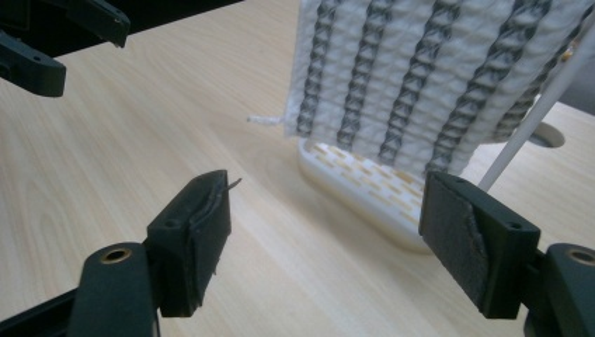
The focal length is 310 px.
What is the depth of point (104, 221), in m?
0.264
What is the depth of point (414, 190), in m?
0.276
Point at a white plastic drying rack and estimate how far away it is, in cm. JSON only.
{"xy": [376, 190], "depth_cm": 27.6}
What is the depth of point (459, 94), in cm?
16.9
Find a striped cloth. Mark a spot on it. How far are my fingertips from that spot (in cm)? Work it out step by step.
Where the fingertips would meet: pixel (320, 192), depth ~ 11.2 cm
Striped cloth: pixel (420, 73), depth ~ 17.7 cm
Ahead = object depth - fingertip depth = 17.7 - 11.2 = 6.5 cm
Right of the fingertips ~ 6.3 cm
Down from the fingertips ~ -6.4 cm
Distance = sqrt(ahead**2 + right**2 + down**2) = sqrt(6.5**2 + 6.3**2 + (-6.4)**2) = 11.1 cm
